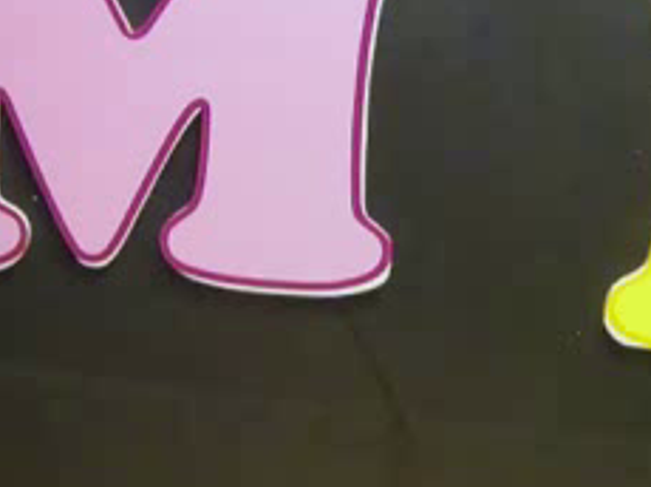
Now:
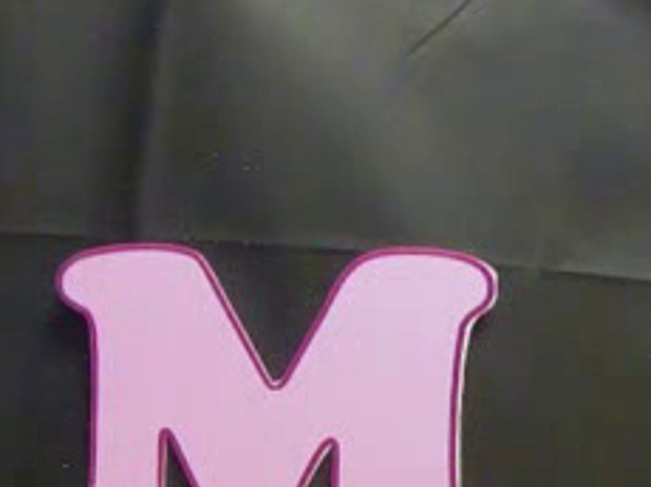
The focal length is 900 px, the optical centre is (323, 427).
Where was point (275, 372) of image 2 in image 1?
[136, 18]
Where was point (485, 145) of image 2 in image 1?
out of view
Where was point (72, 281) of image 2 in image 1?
out of view
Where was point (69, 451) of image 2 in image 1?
out of view
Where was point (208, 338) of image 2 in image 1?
out of view
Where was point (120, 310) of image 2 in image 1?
out of view
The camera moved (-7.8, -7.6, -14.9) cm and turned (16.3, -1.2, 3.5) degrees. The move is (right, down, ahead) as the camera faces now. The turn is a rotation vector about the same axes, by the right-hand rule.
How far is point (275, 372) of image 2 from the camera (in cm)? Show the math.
In image 1: (136, 18)
Lens distortion: too large to triangulate
Depth ~ 70.6 cm
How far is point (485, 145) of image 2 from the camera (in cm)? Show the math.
In image 1: out of view, so can't triangulate
Depth ~ 71.5 cm
